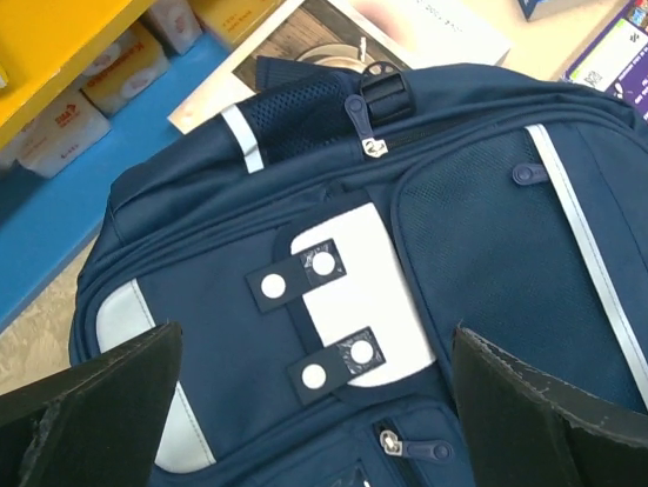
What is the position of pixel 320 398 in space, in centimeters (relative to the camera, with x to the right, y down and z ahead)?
(-0.2, 9.1, 26.5)

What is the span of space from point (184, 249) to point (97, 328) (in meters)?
0.07

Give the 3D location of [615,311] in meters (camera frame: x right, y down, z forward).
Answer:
(0.173, 0.040, 0.262)

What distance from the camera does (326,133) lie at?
0.979ft

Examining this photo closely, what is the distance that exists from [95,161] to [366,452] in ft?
1.02

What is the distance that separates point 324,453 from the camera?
0.857 ft

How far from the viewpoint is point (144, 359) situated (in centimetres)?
11.2

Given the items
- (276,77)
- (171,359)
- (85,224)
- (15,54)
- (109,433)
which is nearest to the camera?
(109,433)

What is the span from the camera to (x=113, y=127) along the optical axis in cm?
38.8

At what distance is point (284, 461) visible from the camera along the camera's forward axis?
258 millimetres

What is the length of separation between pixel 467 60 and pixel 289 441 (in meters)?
0.30

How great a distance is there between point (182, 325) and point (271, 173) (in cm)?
10.5

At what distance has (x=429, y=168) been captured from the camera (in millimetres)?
282

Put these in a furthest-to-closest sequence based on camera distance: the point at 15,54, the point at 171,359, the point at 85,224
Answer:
the point at 85,224 > the point at 15,54 > the point at 171,359

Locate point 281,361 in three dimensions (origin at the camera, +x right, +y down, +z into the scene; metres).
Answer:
(-0.025, 0.069, 0.266)

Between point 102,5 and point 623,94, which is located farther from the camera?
point 623,94

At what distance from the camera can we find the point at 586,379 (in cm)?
26.1

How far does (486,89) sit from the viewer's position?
29.5cm

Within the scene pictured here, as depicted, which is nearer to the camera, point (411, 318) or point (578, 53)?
point (411, 318)

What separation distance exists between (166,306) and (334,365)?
4.05 inches

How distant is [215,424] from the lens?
25.9cm

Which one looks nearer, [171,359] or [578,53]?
[171,359]

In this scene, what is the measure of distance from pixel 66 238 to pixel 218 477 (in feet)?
0.77
